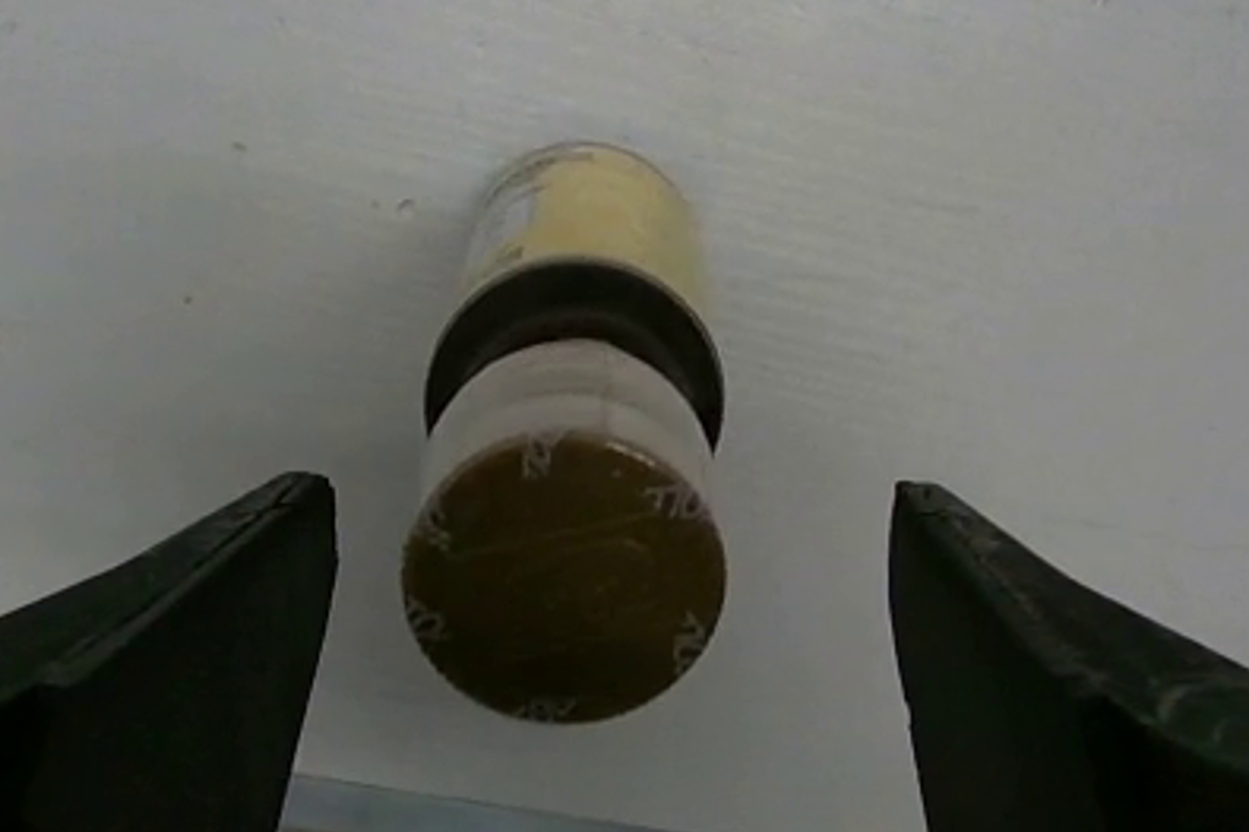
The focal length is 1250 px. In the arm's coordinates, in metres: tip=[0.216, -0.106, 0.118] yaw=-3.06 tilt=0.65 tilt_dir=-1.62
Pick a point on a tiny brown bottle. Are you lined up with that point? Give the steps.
Tiny brown bottle: at (567, 542)
Where the gripper would land if lowered vertically: (605, 501)
Offset right in the picture ≈ -0.005 m
Offset up in the picture ≈ 0.011 m, after correcting for the viewing angle (in raw pixels, the point is below the landing spot)
Picture right, in the arm's axes = (cos(yaw), sin(yaw)) = (cos(-3.06), sin(-3.06)) = (-0.997, -0.082)
Picture up, in the arm's axes = (-sin(yaw), cos(yaw)) = (0.082, -0.997)
Move = offset right × picture right + offset up × picture up = -0.005 × (-0.997, -0.082) + 0.011 × (0.082, -0.997) = (0.006, -0.011) m
Target = tip + move = (0.216, -0.106) + (0.006, -0.011) = (0.222, -0.117) m
Length of the move = √(0.006² + (-0.011)²) = 0.013 m
Lined up (within 0.02 m)? 0.013 < 0.02, so yes
